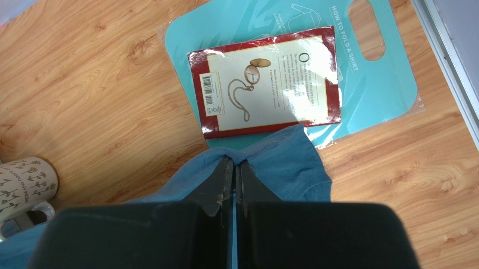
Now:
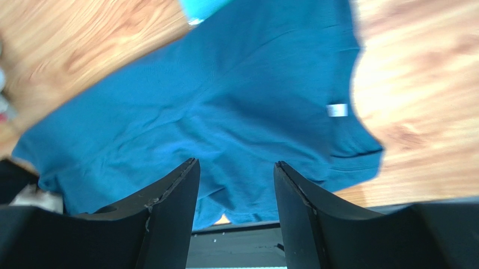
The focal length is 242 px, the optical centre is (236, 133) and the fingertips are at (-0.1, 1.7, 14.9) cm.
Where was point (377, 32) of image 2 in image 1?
[345, 170]
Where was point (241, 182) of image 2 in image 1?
out of view
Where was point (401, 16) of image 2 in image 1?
[358, 161]
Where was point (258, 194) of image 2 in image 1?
out of view
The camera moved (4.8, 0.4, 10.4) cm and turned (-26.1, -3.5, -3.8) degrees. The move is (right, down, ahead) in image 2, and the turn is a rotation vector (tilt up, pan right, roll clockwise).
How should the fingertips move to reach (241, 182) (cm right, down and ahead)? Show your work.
In image 1: out of view, so can't triangulate
Depth ≈ 38.0 cm
Right of the camera = (x - centre x) × depth / focal length = (241 - 236) × 38.0 / 242 = 0.8 cm
Down from the camera = (y - centre y) × depth / focal length = (182 - 133) × 38.0 / 242 = 7.7 cm
From the fingertips = (right, down, depth) - fingertips = (0.8, 7.7, 38.0) - (-0.1, 1.7, 14.9) = (0.9, 6.0, 23.1) cm
Between the fingers? no
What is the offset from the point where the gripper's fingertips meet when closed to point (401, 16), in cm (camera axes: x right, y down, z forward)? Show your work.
In image 1: (358, 161)
Lens distortion: small
Without the rotation = (358, 161) rotated by (26.1, 3.5, 3.8) degrees = (385, 56)
Shift in y = 56 - 16 = 40 px
Pixels from centre = 56 - 133 = -77 px
Depth = (focal length × move down - pixels from centre × move ahead) / shift = (242 × 0.4 - (-77) × 10.4) / 40 = (96.8 - (-800.8)) / 40 = 897.6 / 40 = 22.4 cm
Right of the camera ≈ 15.5 cm
Down from the camera ≈ -11.0 cm
From the fingertips = (right, down, depth) - fingertips = (15.5, -11.0, 22.4) - (-0.1, 1.7, 14.9) = (15.6, -12.7, 7.5) cm
Between the fingers? no
